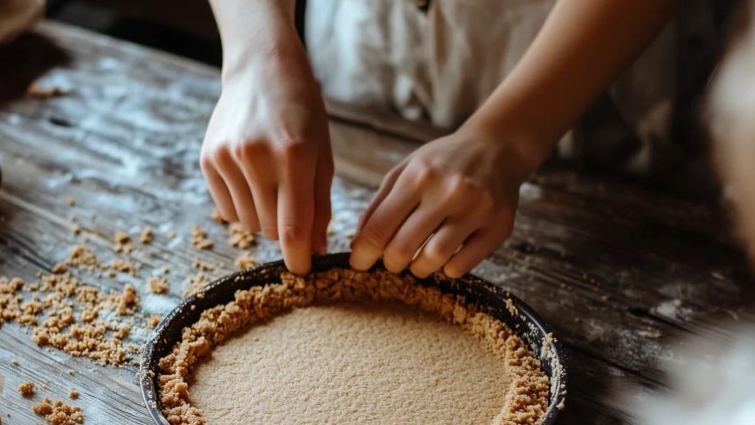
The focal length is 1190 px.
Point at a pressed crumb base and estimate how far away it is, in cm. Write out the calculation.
Position in the image: (353, 379)
Edges: (162, 368), (545, 392)
Apparent size = sqrt((545 - 162)^2 + (392 - 368)^2) = 384 px
Real size ≈ 22.4 cm
Depth = focal length * real size / apparent size = 1190 * 22.4 / 384 = 69.4 cm
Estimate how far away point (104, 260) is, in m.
0.83
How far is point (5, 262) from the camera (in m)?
0.82
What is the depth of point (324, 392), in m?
0.69
